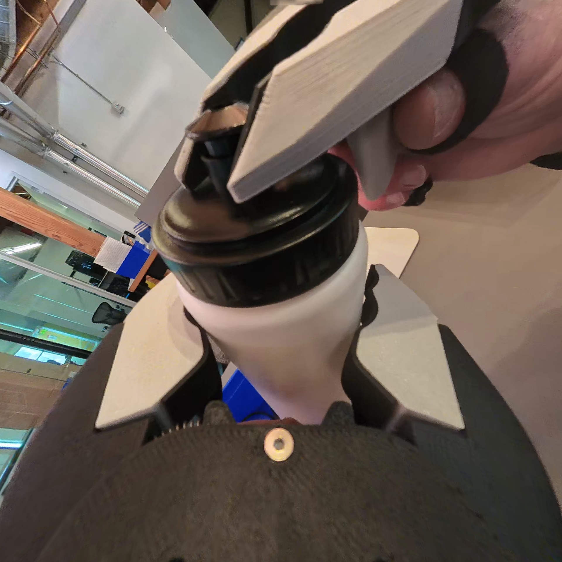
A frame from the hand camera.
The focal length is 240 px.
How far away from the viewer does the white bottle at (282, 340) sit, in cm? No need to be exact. 7cm
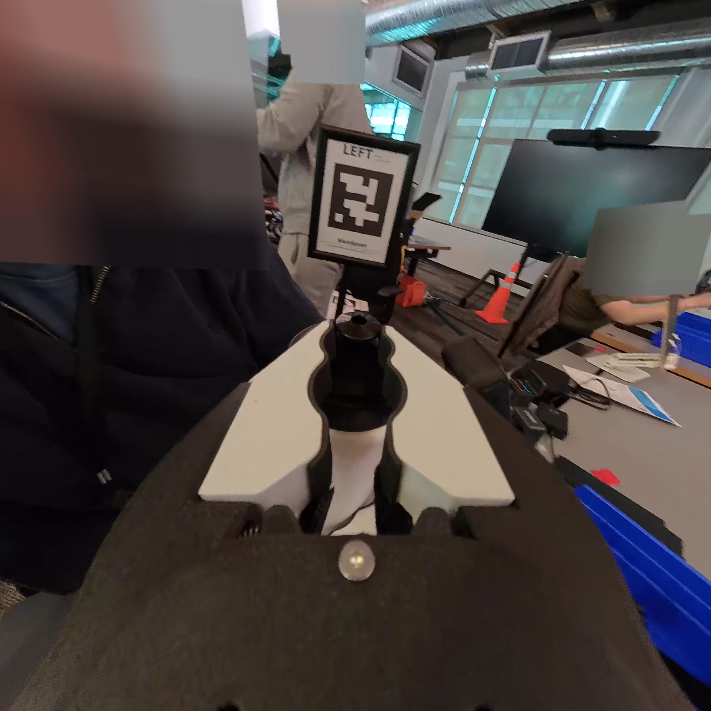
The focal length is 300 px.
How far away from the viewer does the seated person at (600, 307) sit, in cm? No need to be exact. 176cm
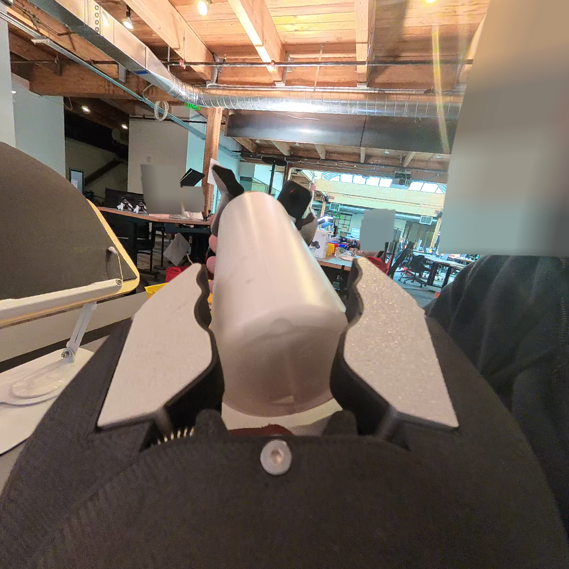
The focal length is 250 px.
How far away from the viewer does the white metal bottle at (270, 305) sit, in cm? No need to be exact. 10cm
